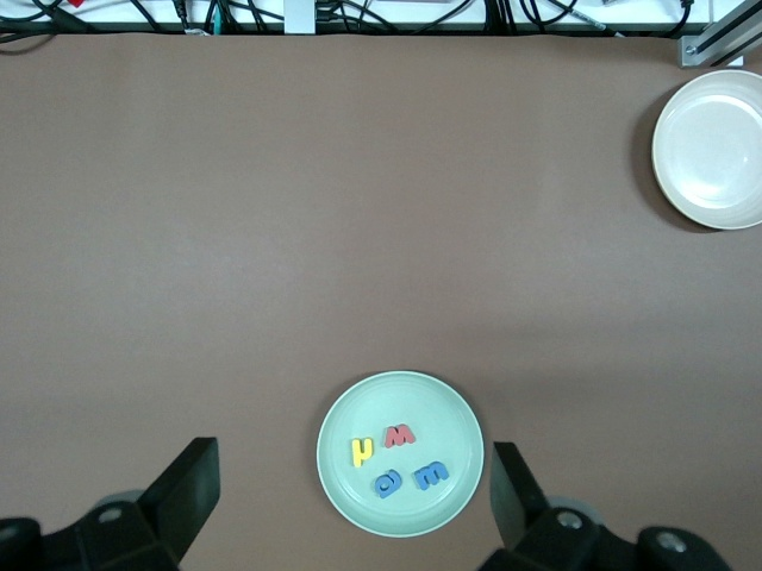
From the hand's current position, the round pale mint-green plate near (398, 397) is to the right.
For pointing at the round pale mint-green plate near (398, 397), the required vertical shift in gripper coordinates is down.
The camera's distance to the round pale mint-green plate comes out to 57.0 centimeters.
